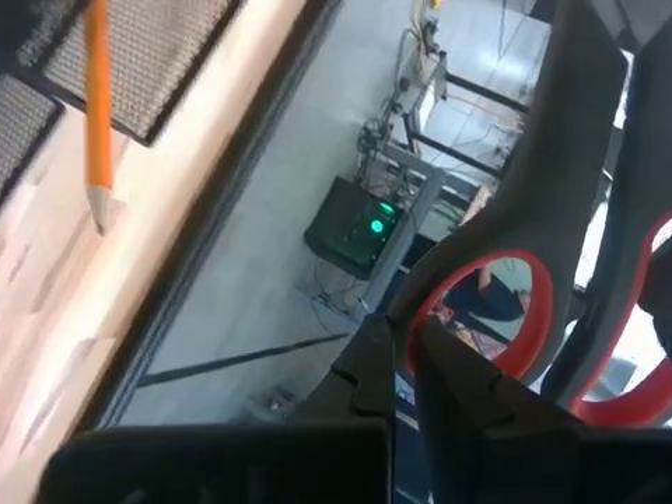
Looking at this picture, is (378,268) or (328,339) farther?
(328,339)

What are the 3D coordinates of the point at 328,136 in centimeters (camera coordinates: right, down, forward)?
(-3.7, -62.4, 246.9)

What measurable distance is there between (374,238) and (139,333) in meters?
2.390

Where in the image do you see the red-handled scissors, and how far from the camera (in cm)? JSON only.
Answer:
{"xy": [573, 303], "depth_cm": 10.2}

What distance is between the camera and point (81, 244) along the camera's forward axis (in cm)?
32.1

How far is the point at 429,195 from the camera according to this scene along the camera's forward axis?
9.403 feet

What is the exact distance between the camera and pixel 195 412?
2.752m

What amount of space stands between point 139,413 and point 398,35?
2.420m

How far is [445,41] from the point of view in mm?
3180

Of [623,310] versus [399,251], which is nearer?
[623,310]

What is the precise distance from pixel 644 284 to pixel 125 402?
0.447 m

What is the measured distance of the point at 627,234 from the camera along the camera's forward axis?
0.327ft

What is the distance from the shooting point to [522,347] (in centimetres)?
10.3

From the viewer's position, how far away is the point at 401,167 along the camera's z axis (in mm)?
3073

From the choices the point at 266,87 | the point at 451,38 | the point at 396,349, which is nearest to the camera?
the point at 396,349

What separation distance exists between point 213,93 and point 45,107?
0.539 ft

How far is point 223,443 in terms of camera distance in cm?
3.6

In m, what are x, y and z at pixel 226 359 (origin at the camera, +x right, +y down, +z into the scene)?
(-0.650, 0.639, 2.751)
